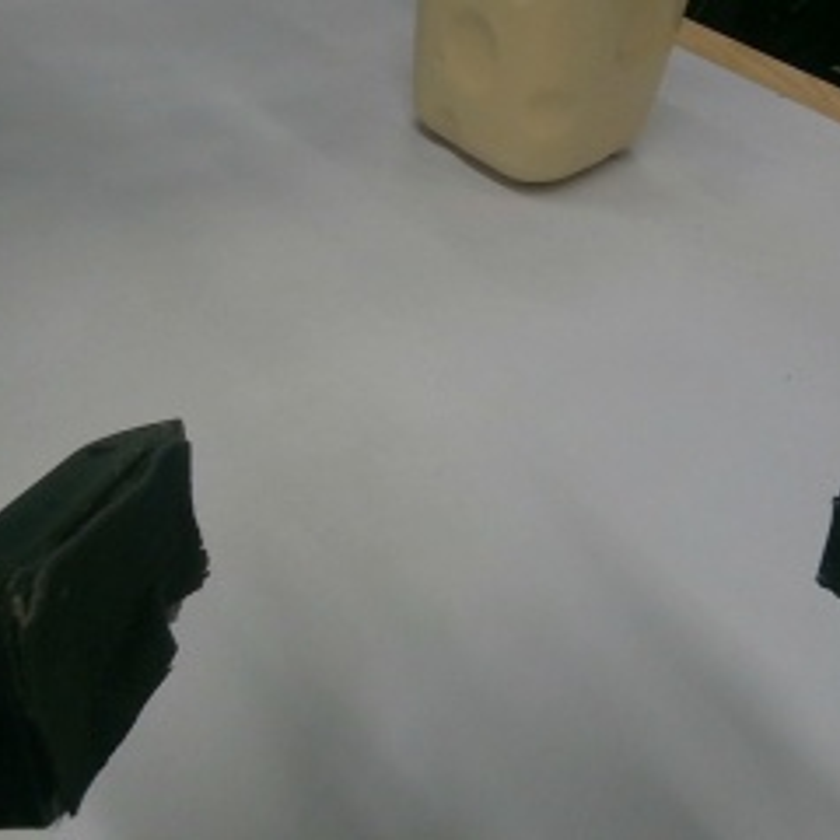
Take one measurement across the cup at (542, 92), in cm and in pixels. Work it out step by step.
Real size ≈ 9.8 cm
Endpoints: (414, 92), (656, 92)
Size in pixels = 656 − 414 = 242 px
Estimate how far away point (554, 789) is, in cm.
15.6
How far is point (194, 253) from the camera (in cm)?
26.1
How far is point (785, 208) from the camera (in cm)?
32.2
